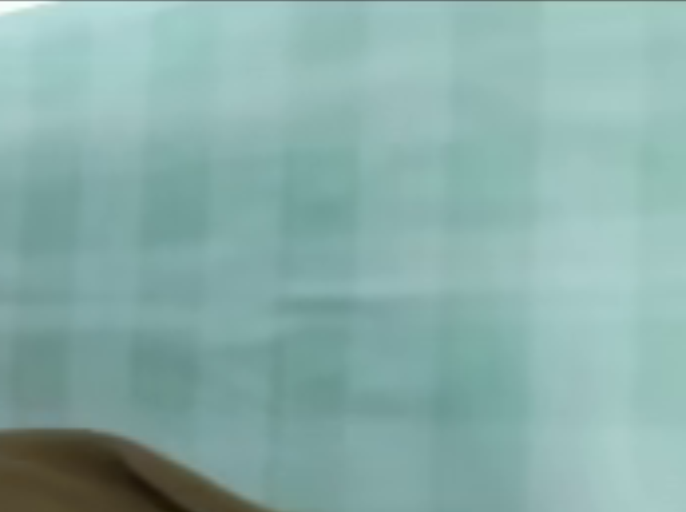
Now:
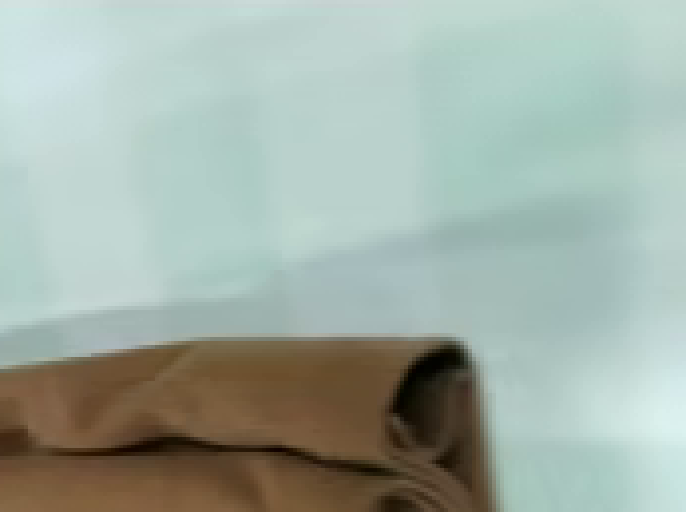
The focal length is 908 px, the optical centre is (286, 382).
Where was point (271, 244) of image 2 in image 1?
[526, 380]
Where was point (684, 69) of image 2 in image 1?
out of view
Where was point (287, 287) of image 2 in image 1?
[529, 408]
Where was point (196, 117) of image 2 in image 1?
[497, 299]
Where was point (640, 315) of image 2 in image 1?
out of view
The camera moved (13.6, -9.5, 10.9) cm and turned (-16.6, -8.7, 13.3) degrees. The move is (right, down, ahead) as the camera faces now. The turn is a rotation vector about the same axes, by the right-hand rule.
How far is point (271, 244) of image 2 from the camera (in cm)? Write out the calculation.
In image 1: (526, 380)
Lens distortion: small
Corrected for the turn = (526, 380) rotated by (16.6, 8.7, -13.3) degrees = (658, 23)
Parallax in x = 658 - 271 = 387 px
Pixels from centre = 658 - 286 = 372 px
Depth = (focal length * move right - pixels from centre * move ahead) / parallax = (908 * 13.6 - 372 * 10.9) / 387 = (12348.8 - 4054.8) / 387 = 8294 / 387 = 21.4 cm
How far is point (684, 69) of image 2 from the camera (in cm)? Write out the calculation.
In image 1: out of view, so can't triangulate
Depth: about 15.5 cm
